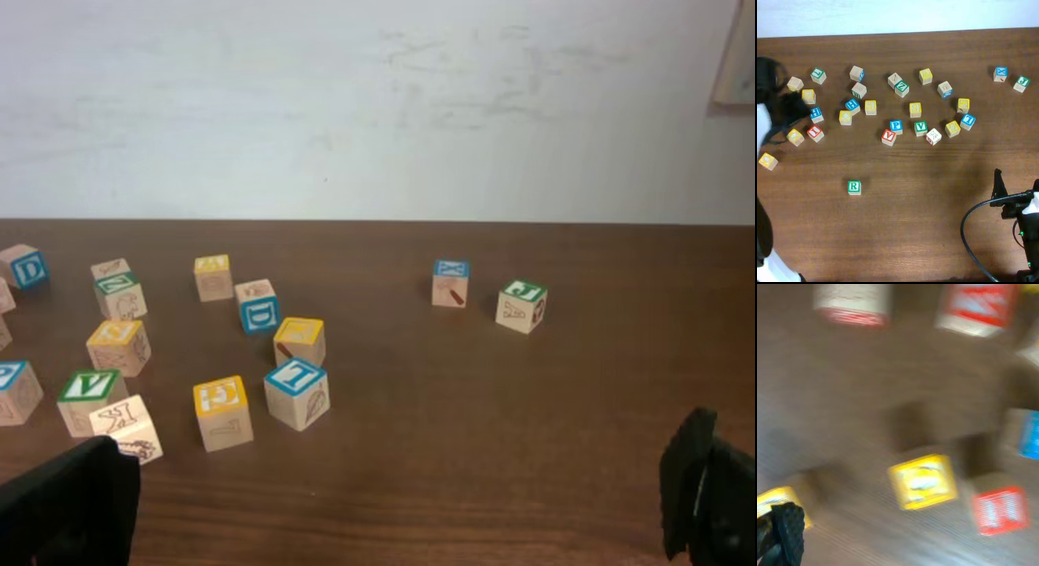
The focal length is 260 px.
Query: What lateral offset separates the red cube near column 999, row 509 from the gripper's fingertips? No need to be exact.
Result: right 0.05 meters
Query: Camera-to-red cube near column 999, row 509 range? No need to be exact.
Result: 0.17 meters
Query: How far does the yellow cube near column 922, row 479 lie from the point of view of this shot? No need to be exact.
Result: 0.17 meters
